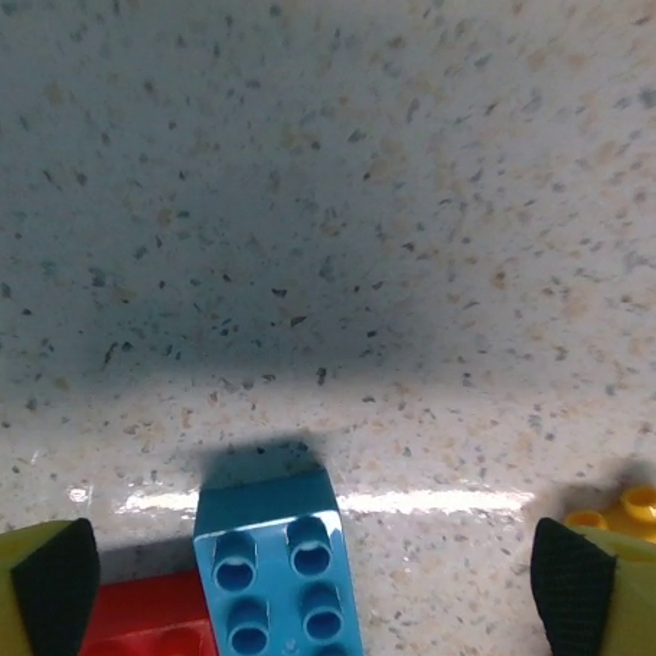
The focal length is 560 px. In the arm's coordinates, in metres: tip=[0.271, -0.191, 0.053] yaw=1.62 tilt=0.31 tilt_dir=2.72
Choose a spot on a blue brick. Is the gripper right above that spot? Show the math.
Blue brick: at (270, 547)
Spot straight below the gripper: (290, 453)
Gap right in the image ≈ -0.007 m
Gap up in the image ≈ -0.013 m
Image right, in the arm's axes = (cos(yaw), sin(yaw)) = (cos(1.62), sin(1.62)) = (-0.049, 0.999)
Image up, in the arm's axes = (-sin(yaw), cos(yaw)) = (-0.999, -0.049)
Move = gap right × image right + gap up × image up = -0.007 × (-0.049, 0.999) + (-0.013) × (-0.999, -0.049) = (0.013, -0.006) m
New position = tip + move = (0.271, -0.191) + (0.013, -0.006) = (0.284, -0.197) m
Length of the move = √(0.013² + (-0.006)²) = 0.014 m
Lined up (within 0.02 m)? 0.014 < 0.02, so yes
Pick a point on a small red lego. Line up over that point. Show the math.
Small red lego: at (149, 642)
Spot straight below the gripper: (290, 453)
Gap right in the image ≈ -0.033 m
Gap up in the image ≈ -0.034 m
Image right, in the arm's axes = (cos(yaw), sin(yaw)) = (cos(1.62), sin(1.62)) = (-0.049, 0.999)
Image up, in the arm's axes = (-sin(yaw), cos(yaw)) = (-0.999, -0.049)
Move = gap right × image right + gap up × image up = -0.033 × (-0.049, 0.999) + (-0.034) × (-0.999, -0.049) = (0.036, -0.031) m
New position = tip + move = (0.271, -0.191) + (0.036, -0.031) = (0.307, -0.222) m
Length of the move = √(0.036² + (-0.031)²) = 0.048 m
Already lined up (within 0.02 m)? 0.048 ≥ 0.02, so no
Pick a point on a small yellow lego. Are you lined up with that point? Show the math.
Small yellow lego: at (645, 515)
Spot straight below the gripper: (290, 453)
Gap right in the image ≈ 0.086 m
Gap up in the image ≈ -0.016 m
Image right, in the arm's axes = (cos(yaw), sin(yaw)) = (cos(1.62), sin(1.62)) = (-0.049, 0.999)
Image up, in the arm's axes = (-sin(yaw), cos(yaw)) = (-0.999, -0.049)
Move = gap right × image right + gap up × image up = 0.086 × (-0.049, 0.999) + (-0.016) × (-0.999, -0.049) = (0.012, 0.087) m
New position = tip + move = (0.271, -0.191) + (0.012, 0.087) = (0.283, -0.104) m
Length of the move = √(0.012² + 0.087²) = 0.088 m
Lined up (within 0.02 m)? 0.088 ≥ 0.02, so no
